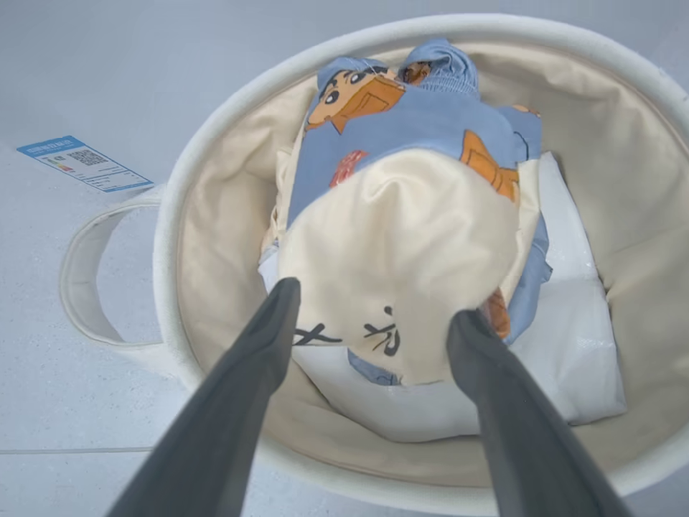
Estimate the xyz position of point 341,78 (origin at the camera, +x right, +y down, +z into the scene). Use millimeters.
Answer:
(-2, -89, 175)

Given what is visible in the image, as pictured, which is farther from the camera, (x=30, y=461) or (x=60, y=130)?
(x=30, y=461)

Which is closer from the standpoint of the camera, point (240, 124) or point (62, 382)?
point (240, 124)

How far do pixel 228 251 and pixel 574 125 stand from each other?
0.25 metres

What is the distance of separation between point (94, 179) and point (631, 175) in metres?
0.53

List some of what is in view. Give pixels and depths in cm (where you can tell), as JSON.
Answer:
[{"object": "clothes", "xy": [413, 136]}, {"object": "blue sticker", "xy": [83, 164], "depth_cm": 40.5}]

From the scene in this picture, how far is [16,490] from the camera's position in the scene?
0.47 m

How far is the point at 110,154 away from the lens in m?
0.39

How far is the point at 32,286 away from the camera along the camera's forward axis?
1.752 feet

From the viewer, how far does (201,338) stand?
0.762 ft

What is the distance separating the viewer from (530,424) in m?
0.06

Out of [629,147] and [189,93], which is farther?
[189,93]

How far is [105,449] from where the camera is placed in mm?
451

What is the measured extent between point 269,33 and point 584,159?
8.99 inches

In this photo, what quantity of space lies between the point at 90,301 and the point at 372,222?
284 mm

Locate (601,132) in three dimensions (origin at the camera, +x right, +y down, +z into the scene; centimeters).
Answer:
(15.3, -7.5, 19.3)

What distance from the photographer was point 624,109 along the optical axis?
0.17m

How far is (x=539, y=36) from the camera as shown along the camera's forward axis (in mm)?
164
